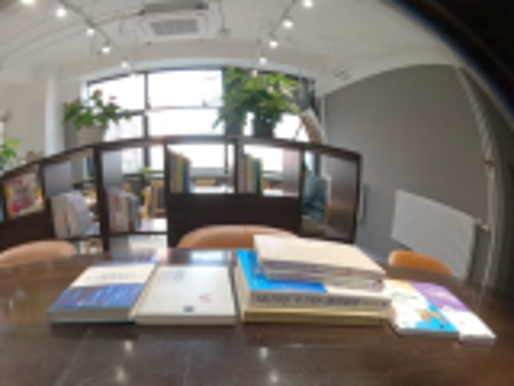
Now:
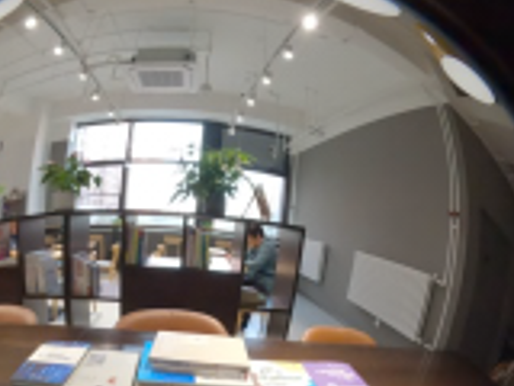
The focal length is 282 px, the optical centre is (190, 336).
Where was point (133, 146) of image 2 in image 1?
[150, 96]
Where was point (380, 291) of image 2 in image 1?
[426, 231]
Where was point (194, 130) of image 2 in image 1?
[213, 76]
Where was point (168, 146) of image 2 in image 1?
[188, 93]
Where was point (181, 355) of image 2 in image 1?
[303, 257]
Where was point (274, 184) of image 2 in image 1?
hidden
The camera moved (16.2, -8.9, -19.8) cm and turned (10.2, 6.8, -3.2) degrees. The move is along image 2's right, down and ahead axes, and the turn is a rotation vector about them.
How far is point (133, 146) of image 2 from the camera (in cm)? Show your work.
Same point in image 1: (150, 96)
Lens distortion: too large to triangulate
Estimated depth ≈ 515.5 cm
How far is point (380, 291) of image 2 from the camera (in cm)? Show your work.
Same point in image 1: (426, 231)
Lens distortion: too large to triangulate
Estimated depth ≈ 281.3 cm
